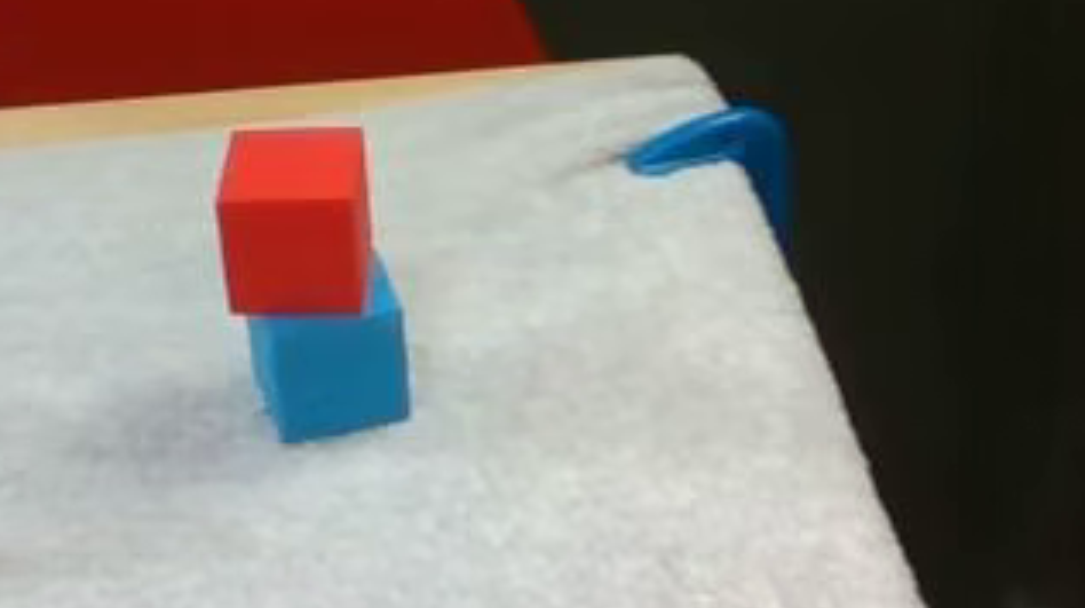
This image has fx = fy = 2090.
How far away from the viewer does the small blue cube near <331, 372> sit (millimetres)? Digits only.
602

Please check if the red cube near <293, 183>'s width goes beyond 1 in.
Yep

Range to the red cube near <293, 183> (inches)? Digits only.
22.8

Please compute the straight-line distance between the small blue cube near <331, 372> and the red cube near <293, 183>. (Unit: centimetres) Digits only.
6.0

